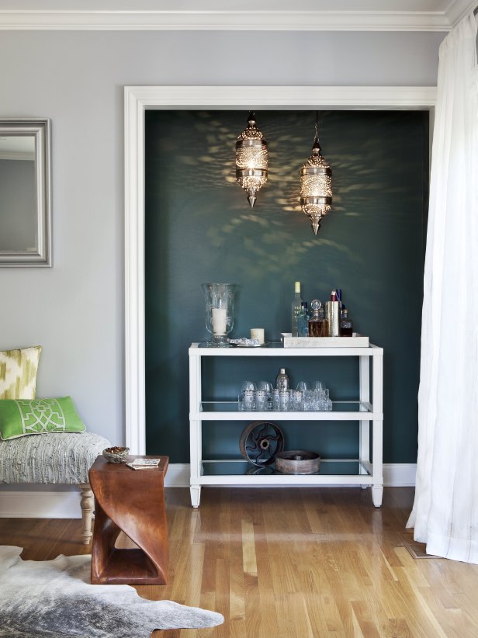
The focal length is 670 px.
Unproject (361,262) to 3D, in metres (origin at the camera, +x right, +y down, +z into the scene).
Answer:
(0.77, -0.36, 4.24)

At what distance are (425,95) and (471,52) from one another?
24.3 inches

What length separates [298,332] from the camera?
13.2 feet

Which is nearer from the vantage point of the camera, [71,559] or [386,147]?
[71,559]

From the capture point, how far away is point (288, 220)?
423 cm

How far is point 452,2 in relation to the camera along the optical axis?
3482mm

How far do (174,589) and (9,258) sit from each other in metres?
1.97

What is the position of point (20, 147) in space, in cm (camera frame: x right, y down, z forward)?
(-119, -94, 366)

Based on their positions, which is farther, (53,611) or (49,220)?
(49,220)

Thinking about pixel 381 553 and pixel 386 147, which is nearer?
pixel 381 553

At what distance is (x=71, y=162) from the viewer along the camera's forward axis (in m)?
3.68

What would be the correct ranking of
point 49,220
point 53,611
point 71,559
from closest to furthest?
point 53,611, point 71,559, point 49,220

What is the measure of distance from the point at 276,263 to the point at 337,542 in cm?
175

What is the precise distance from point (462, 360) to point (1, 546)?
235 cm

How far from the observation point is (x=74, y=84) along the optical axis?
3682 mm

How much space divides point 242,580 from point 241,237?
7.03ft

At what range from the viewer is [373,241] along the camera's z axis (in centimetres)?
424

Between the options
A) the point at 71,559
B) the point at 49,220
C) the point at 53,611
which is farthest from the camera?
the point at 49,220

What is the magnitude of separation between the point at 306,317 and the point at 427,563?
5.16 feet

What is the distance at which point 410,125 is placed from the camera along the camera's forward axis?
4.20 m

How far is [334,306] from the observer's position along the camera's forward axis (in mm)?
3904

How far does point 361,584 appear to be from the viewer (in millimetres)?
2799

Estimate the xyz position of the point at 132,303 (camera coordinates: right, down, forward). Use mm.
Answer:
(-590, -88, 3701)
